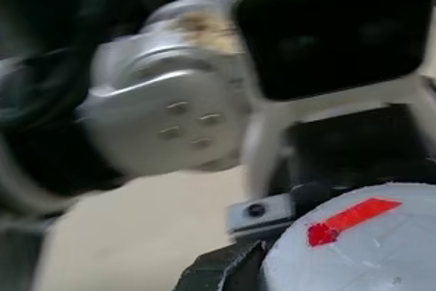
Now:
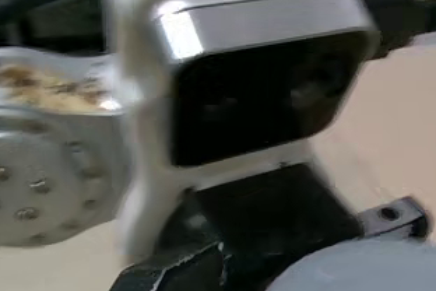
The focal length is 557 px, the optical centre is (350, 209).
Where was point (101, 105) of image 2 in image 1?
hidden
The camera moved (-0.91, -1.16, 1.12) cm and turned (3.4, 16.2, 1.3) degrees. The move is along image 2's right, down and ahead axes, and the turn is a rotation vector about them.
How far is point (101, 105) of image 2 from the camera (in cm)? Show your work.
Match in image 1: hidden, so can't triangulate
Depth ≈ 15.9 cm
